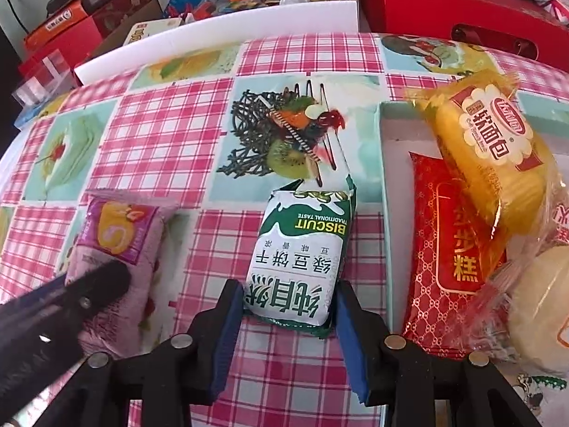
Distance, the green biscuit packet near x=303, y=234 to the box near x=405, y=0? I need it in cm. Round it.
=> approx. 32 centimetres
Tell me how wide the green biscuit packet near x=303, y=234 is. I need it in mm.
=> approx. 40 millimetres
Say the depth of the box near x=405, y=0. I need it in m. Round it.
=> approx. 0.25 metres
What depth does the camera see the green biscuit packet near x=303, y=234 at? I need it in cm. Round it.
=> approx. 13 centimetres
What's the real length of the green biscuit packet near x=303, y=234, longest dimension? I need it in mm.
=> approx. 62 millimetres
